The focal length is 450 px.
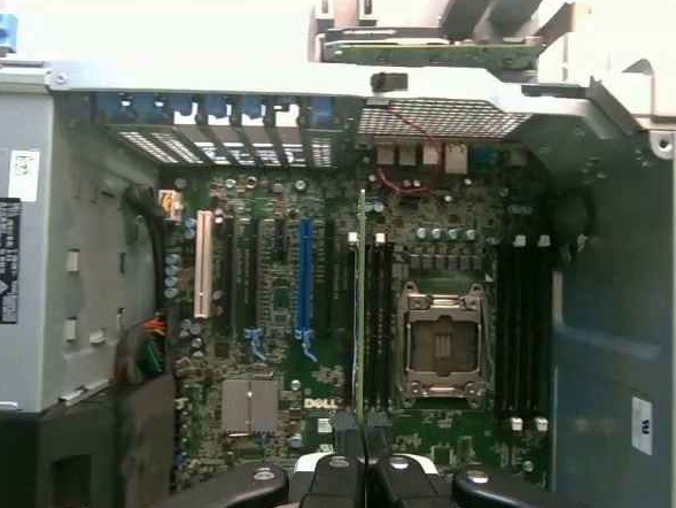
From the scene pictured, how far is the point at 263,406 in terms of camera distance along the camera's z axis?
363 millimetres

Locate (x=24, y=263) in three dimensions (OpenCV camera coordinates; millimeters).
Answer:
(-160, 5, 227)

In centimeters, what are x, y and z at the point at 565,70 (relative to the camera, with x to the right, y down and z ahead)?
(20.6, -16.6, 40.8)

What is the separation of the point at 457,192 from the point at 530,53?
11.5 cm

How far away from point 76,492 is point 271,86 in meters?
0.239

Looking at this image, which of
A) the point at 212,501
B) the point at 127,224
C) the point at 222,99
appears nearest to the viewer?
the point at 212,501

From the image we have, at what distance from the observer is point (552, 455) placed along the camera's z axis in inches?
14.46

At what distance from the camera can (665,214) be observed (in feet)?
0.790

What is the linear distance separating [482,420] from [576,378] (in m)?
0.082

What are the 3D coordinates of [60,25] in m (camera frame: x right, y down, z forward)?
(-0.246, -0.202, 0.396)

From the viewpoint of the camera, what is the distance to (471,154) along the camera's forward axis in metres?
0.369

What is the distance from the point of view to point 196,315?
357mm

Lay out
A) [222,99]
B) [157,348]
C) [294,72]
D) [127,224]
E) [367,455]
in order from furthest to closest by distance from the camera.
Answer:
[157,348] > [127,224] > [222,99] > [294,72] > [367,455]

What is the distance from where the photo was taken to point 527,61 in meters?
0.341

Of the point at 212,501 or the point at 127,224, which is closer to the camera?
the point at 212,501

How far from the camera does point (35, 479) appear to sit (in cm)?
22.1

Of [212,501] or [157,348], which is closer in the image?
[212,501]

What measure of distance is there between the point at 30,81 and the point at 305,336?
0.240 metres

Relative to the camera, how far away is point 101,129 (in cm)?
27.5

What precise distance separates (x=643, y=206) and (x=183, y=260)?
1.075 ft

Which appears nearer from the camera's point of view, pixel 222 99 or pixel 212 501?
pixel 212 501

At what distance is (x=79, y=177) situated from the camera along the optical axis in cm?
25.8

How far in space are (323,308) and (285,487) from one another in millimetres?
286
